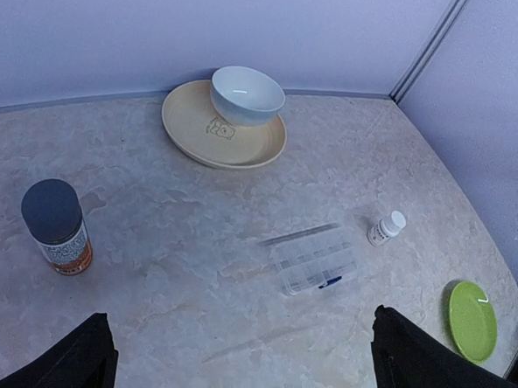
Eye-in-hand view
Turning the photo 90 degrees so its right edge becomes the bottom, would the small white bottle located at <392, 224> be above or below the gripper?
[1] below
[2] above
1
Which sideways nudge to the small white bottle located at <392, 224> is the risky one with the lid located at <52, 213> nearby, left or right from the camera's view?
[1] left
[2] right
1
If an ultrasonic sensor beside the lens pinged both, which echo would return last: the lid or the small white bottle located at <392, 224>?
[1] the small white bottle
[2] the lid
1
Taking x to grow rightward, would the offset dx = x_centre - x_object for the lid be positive or negative?
[1] negative
[2] positive
2
Which statement about distance from the camera is true: the lid is nearer or the small white bottle located at <392, 224> is nearer?
[1] the lid is nearer
[2] the small white bottle is nearer
1
